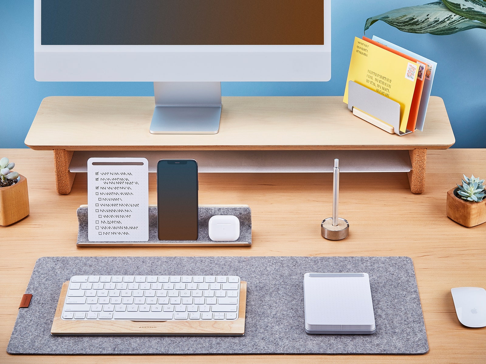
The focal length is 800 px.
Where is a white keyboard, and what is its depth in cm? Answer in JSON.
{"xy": [152, 297], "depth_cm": 127.7}
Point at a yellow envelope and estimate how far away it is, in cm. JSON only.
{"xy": [383, 75], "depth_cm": 150.5}
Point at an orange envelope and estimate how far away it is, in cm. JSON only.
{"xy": [417, 85], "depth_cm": 146.0}
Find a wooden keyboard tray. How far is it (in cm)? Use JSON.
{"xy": [149, 326], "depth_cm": 123.4}
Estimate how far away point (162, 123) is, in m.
1.537
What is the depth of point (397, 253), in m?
1.376
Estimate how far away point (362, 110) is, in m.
1.571
